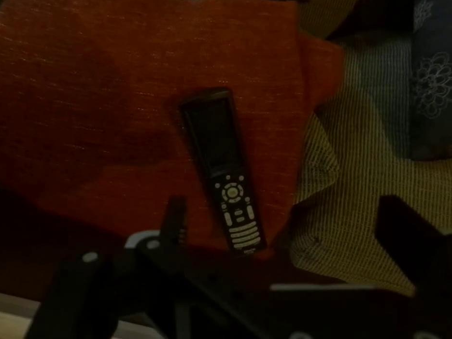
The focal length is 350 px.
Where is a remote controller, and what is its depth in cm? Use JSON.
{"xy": [222, 165], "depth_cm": 41.2}
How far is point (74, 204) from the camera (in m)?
0.512
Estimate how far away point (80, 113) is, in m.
0.442
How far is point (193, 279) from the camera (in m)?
0.090
